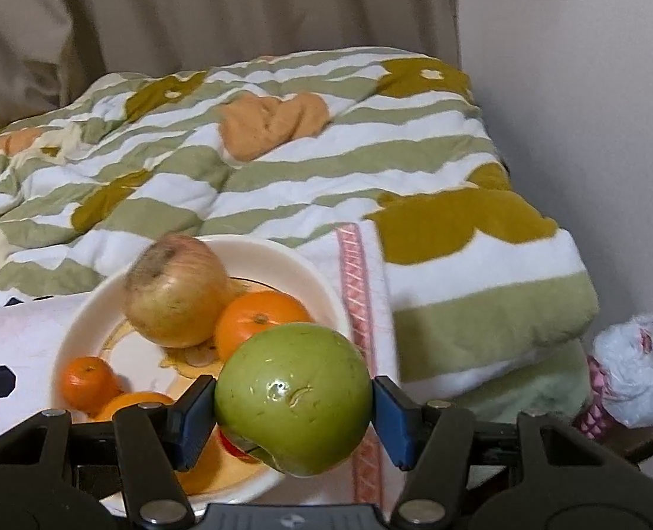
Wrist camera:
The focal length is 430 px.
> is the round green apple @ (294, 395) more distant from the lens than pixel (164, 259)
no
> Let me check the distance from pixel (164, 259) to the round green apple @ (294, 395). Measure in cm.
approx. 17.2 cm
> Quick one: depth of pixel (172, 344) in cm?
approx. 25.5 cm
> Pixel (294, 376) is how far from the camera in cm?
approx. 11.5 cm
